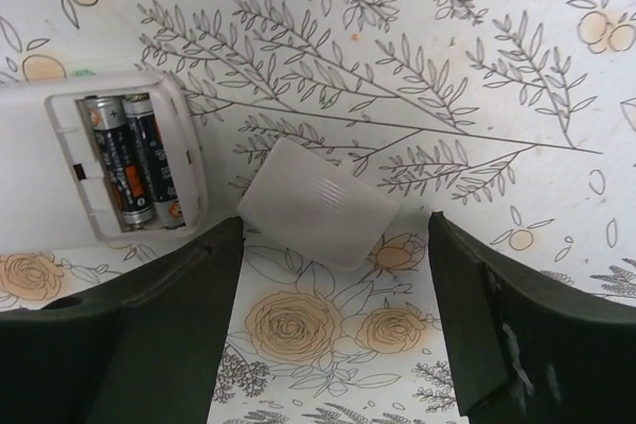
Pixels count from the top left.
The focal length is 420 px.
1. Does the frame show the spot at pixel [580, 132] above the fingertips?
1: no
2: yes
2
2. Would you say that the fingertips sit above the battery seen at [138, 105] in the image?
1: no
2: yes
1
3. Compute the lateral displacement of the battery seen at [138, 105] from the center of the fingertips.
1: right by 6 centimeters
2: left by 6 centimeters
2
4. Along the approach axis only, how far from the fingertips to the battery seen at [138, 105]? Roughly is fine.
1 centimeter
